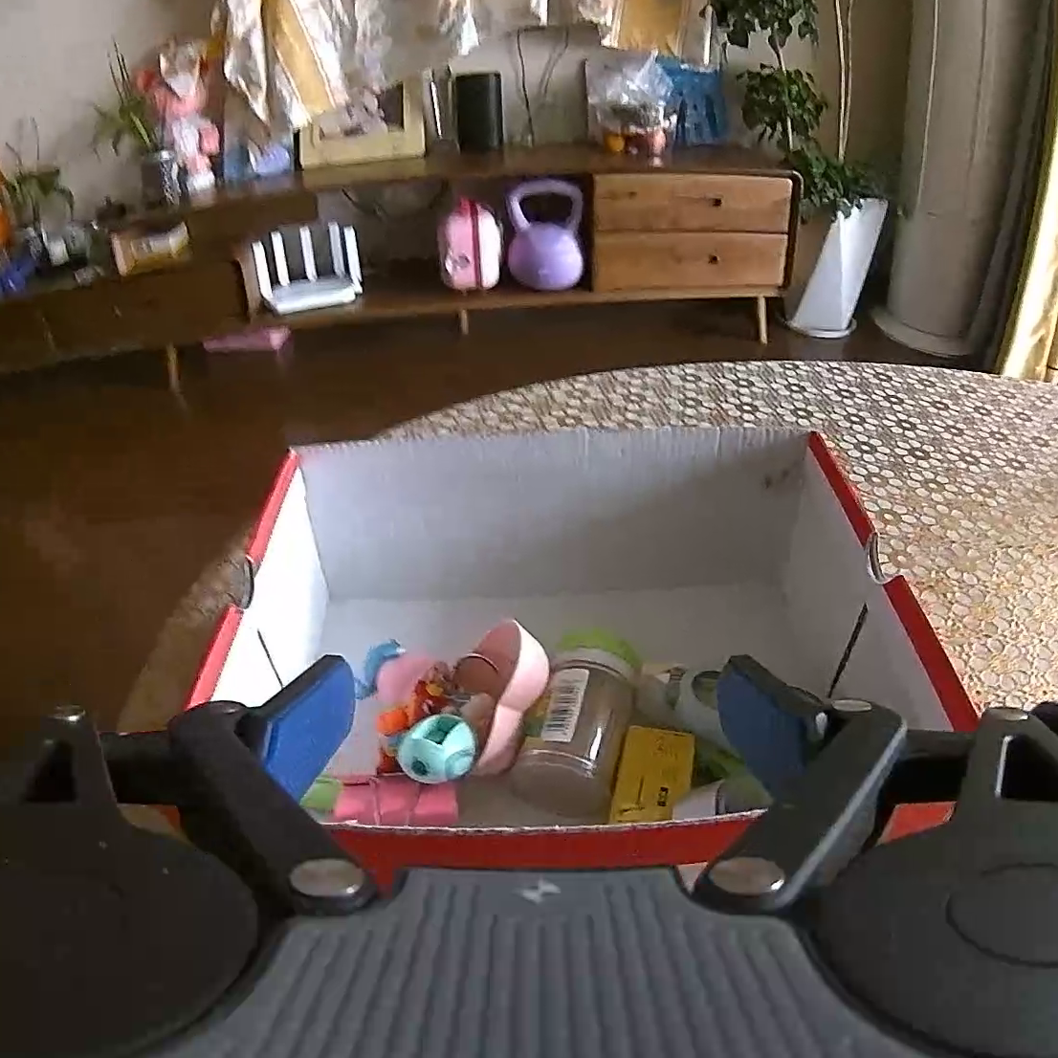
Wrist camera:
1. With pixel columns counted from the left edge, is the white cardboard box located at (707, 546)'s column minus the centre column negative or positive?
Positive.
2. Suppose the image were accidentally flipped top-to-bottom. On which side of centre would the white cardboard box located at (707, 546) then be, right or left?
Right.
